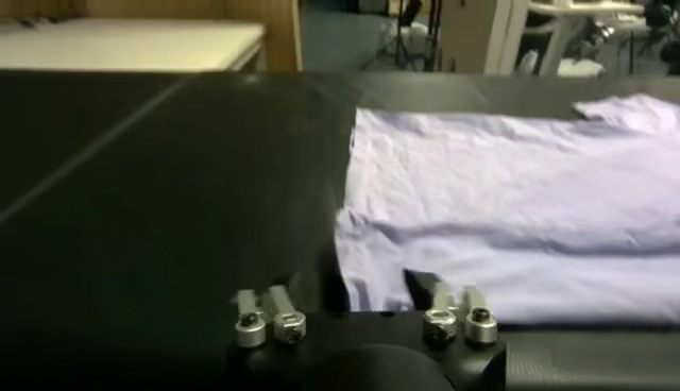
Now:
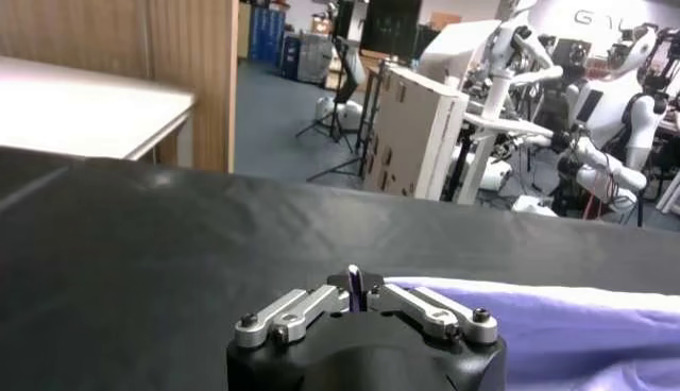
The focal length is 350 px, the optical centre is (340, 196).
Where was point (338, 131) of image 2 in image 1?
[404, 57]
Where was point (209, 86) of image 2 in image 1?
[275, 14]
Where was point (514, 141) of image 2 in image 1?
[603, 33]
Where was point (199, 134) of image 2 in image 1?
[272, 62]
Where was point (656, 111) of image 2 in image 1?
out of view
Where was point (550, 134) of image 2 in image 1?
[641, 9]
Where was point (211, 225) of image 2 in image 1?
[291, 100]
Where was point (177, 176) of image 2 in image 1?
[260, 76]
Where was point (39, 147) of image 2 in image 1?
[165, 69]
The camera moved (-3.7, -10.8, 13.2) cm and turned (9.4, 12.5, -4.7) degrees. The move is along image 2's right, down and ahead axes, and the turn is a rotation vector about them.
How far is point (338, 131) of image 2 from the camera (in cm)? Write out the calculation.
In image 1: (404, 57)
Lens distortion: small
Corrected for the turn = (404, 57) rotated by (-9.4, -12.5, 4.7) degrees = (334, 124)
Shift in y = 124 - 131 = -7 px, too small to triangulate
Estimated depth ≈ 358.5 cm
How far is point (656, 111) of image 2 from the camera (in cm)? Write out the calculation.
In image 1: out of view, so can't triangulate
Estimated depth ≈ 156.5 cm
